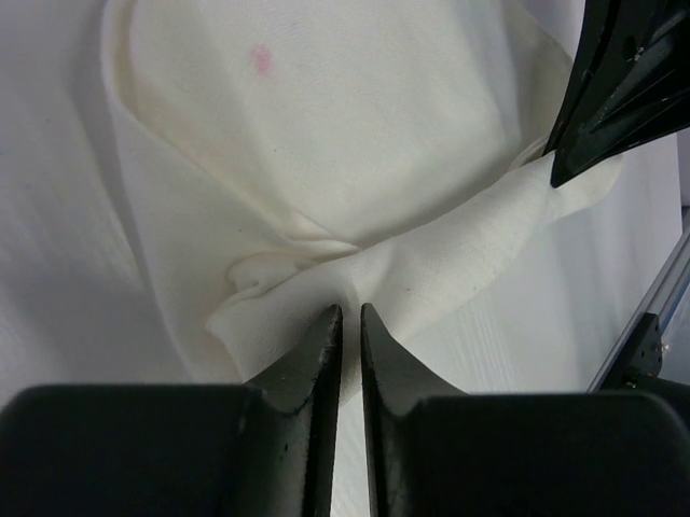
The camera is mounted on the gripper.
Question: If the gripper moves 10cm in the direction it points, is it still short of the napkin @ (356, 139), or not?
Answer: Nope.

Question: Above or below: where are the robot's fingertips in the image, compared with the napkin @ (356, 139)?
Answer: Below.

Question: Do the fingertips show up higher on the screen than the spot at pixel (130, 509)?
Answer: Yep.

